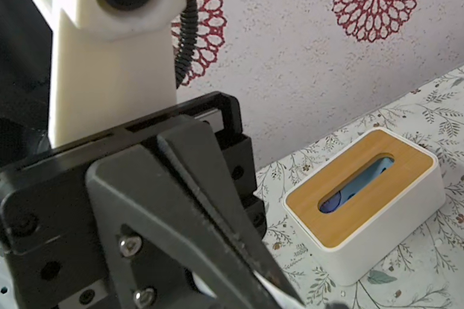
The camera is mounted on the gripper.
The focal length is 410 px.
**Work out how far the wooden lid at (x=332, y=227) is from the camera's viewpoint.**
18.6 in.

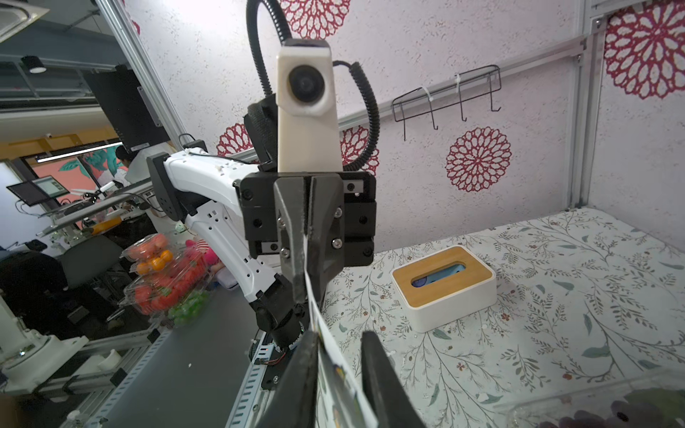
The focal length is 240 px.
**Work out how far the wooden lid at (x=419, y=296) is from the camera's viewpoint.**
18.2 in.

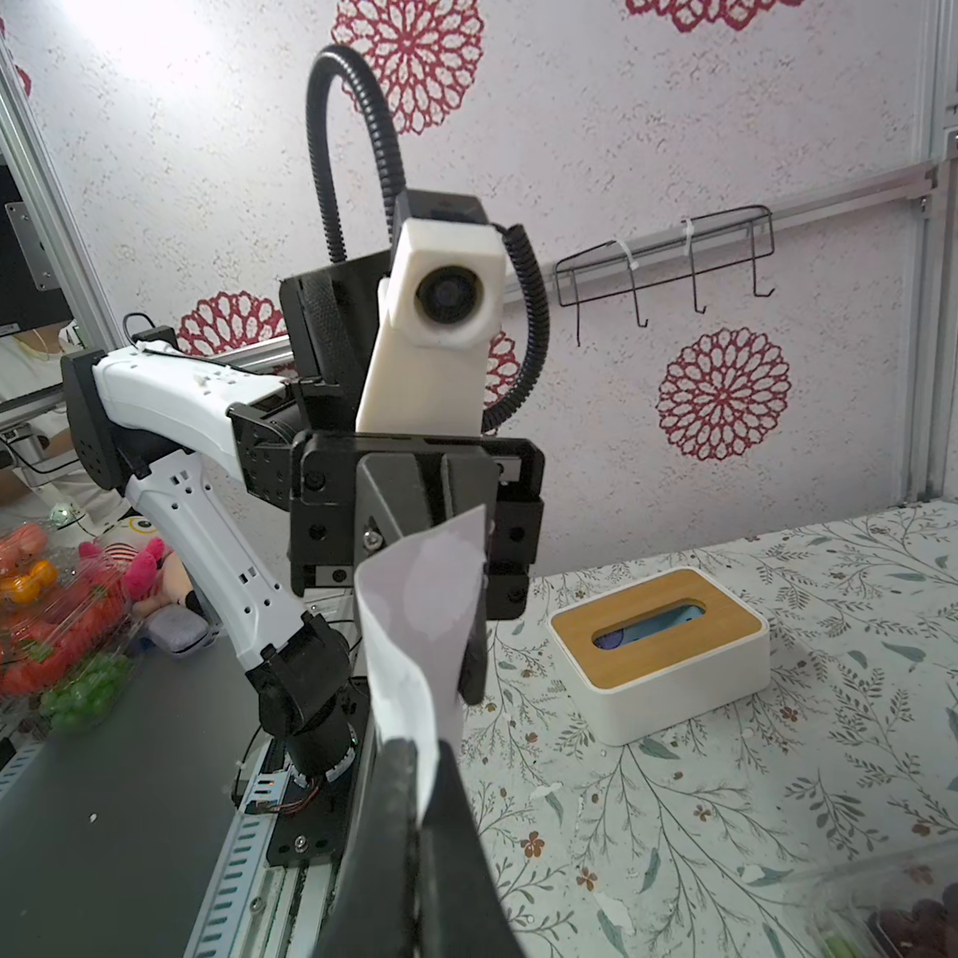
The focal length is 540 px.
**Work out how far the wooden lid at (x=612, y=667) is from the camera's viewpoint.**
19.5 in.

